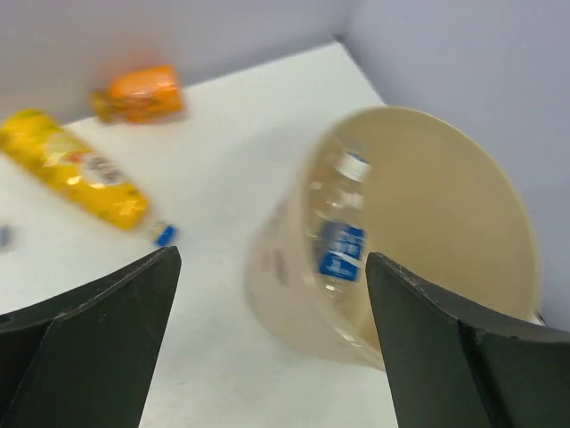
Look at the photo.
If the robot must leave behind whichever item appears nearer the bottom of the photo, which of the squat orange bottle at (142, 94) or the blue cap at (165, 234) does it take?
=> the squat orange bottle
If the robot turns its camera a little to the left, does the blue cap at (165, 234) move toward the middle of the view?
=> yes
Which side of the image, right or left, is farther from the blue cap at (165, 234)?
=> right
